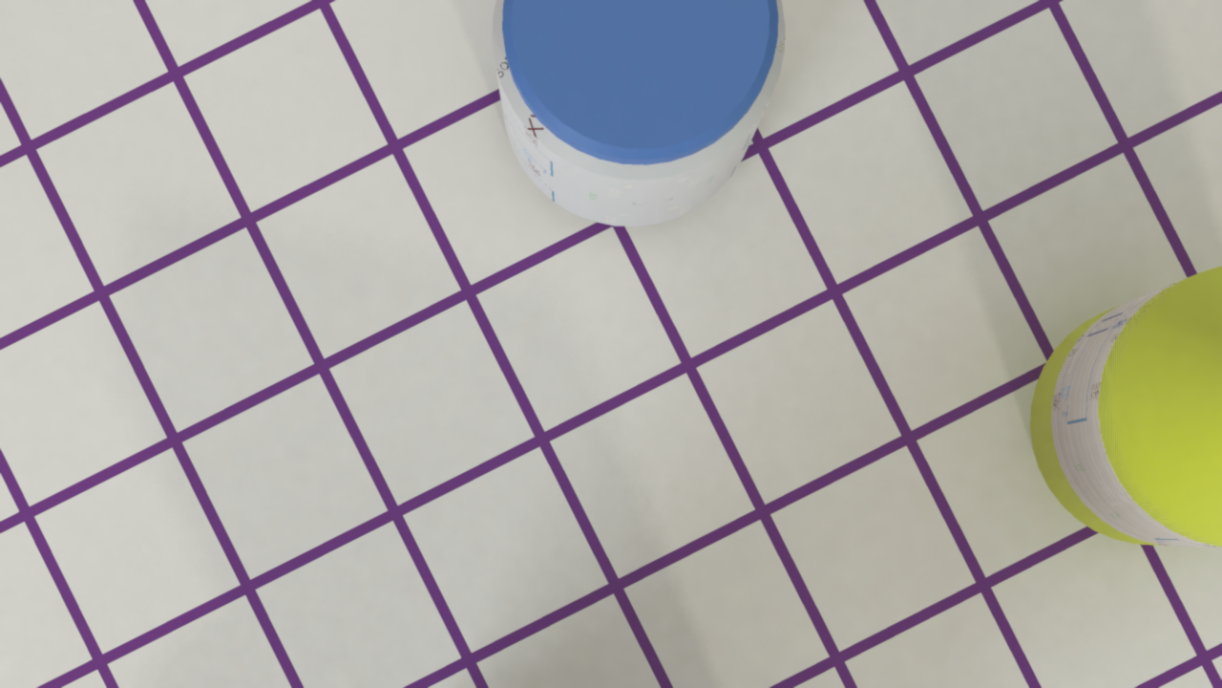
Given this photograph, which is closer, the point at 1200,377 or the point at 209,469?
the point at 1200,377

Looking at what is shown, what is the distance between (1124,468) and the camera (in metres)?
0.757

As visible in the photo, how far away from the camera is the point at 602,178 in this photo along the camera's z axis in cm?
77.1

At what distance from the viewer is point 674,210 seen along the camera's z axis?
2.818 feet

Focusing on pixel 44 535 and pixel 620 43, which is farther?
pixel 44 535

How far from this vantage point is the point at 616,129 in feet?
2.445

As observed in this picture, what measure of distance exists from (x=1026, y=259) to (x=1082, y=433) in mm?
99

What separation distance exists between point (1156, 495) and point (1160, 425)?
0.020 metres

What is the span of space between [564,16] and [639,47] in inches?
0.66

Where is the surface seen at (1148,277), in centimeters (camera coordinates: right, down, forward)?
(13.3, -1.6, 88.9)

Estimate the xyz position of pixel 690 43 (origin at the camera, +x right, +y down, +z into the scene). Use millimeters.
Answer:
(17, -62, 746)

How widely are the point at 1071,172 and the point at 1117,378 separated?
15.0cm

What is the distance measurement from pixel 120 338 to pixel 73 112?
57 millimetres

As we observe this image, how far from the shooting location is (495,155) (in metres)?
0.889

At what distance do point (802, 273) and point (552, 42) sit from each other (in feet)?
0.528

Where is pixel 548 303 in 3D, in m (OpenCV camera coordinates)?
(-0.015, -0.010, 0.887)

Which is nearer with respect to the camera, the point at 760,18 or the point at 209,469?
the point at 760,18

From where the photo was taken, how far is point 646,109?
2.446 feet

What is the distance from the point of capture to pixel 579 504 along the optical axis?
88.5 centimetres

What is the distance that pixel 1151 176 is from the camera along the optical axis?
0.891 metres

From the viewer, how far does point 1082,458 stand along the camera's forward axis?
2.653ft
